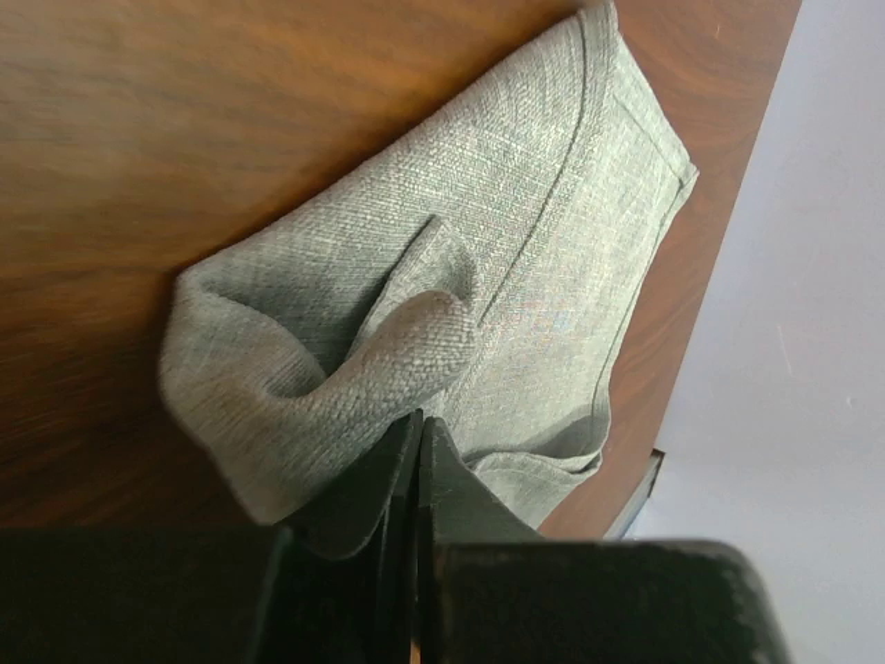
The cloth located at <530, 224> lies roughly 7.7 centimetres from the fingertips.
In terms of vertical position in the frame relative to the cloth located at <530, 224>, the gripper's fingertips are further down.
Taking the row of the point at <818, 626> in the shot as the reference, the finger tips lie above it.
